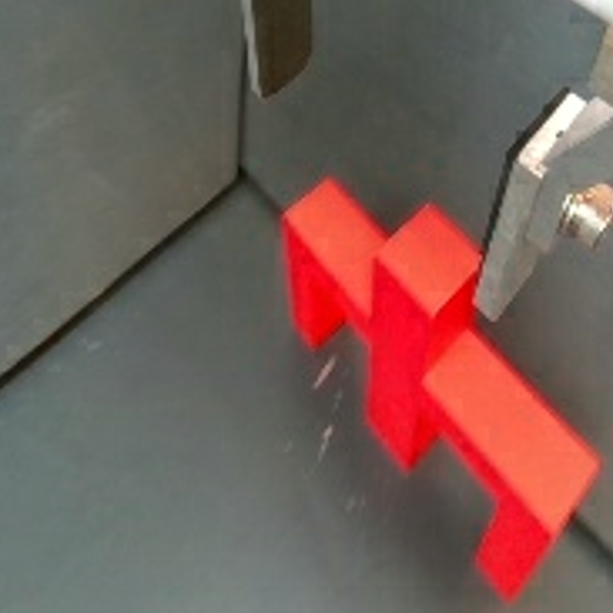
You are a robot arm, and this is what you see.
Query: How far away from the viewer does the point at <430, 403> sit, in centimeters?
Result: 21.5
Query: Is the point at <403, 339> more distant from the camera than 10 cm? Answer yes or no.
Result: yes
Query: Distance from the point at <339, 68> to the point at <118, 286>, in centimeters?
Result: 16.9
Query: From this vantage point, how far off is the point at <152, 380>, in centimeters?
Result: 29.9
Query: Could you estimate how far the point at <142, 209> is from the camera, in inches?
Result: 13.0
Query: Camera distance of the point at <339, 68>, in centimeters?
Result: 31.7
